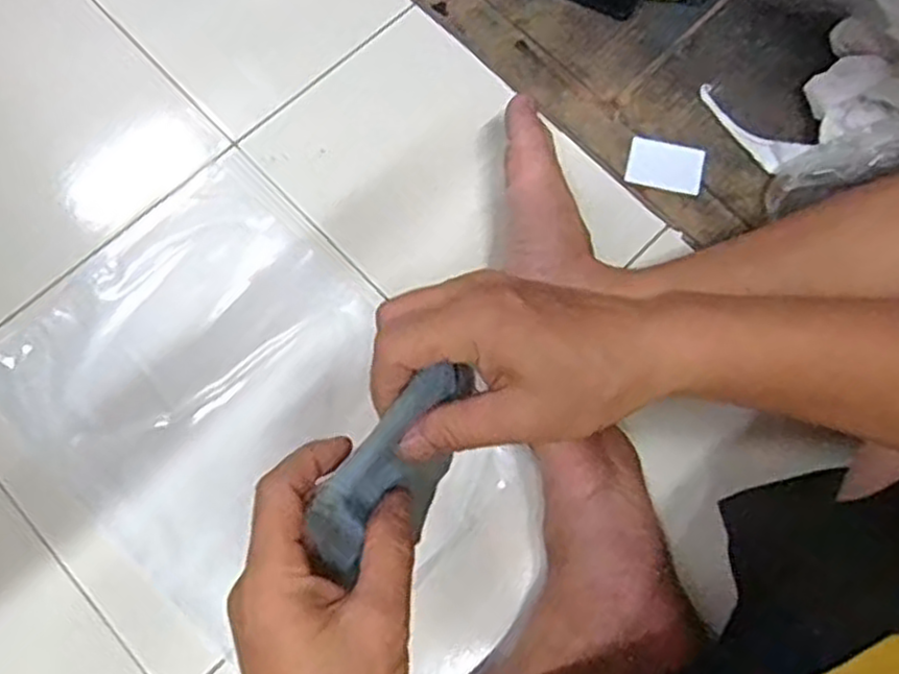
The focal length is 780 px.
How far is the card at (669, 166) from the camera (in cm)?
64.5
